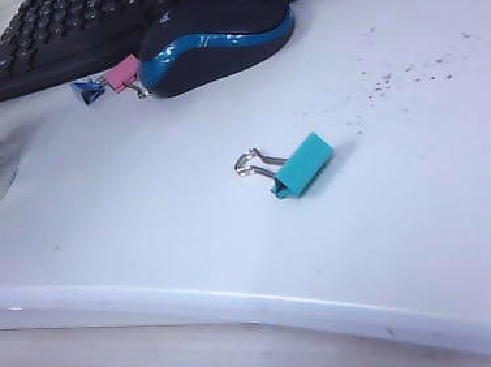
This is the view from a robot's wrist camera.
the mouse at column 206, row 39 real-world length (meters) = 0.09
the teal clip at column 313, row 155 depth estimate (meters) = 0.23
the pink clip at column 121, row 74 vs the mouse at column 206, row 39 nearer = mouse
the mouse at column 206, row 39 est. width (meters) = 0.05
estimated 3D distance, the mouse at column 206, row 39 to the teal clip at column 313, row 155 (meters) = 0.12
